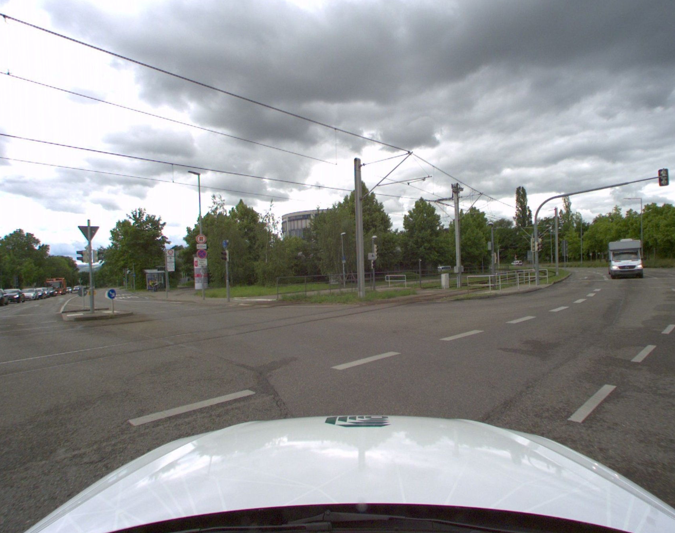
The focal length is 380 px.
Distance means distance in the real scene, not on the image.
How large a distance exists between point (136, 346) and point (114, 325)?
5.46 metres

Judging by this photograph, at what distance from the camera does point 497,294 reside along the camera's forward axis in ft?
60.4

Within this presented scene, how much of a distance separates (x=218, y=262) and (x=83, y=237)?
2395cm

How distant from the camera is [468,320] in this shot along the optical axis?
10.7m

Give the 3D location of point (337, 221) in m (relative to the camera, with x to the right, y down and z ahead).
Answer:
(0.00, -4.34, 37.32)

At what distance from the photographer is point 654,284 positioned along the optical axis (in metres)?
21.0

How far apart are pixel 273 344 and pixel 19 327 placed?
11.6 metres

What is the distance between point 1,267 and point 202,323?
2190 inches

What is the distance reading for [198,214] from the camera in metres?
62.9

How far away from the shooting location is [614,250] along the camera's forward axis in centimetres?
2996

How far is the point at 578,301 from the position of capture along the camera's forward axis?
14410mm

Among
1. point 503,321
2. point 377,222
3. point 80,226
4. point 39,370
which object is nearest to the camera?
point 39,370

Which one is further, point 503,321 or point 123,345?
point 503,321

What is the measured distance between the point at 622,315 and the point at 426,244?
39.3 meters

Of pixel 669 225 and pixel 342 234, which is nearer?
pixel 342 234

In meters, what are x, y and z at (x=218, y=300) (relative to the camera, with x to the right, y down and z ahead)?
(-7.56, 2.10, 24.80)

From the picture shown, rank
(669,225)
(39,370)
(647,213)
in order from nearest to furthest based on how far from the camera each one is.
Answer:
(39,370) → (669,225) → (647,213)

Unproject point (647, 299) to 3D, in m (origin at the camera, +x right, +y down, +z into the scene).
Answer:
(11.51, 1.19, 13.82)

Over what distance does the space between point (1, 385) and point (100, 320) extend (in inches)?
396

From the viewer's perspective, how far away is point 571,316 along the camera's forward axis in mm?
10690

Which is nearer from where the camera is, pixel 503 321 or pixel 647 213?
pixel 503 321

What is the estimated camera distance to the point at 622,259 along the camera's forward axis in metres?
28.6

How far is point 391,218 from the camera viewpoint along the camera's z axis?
167ft
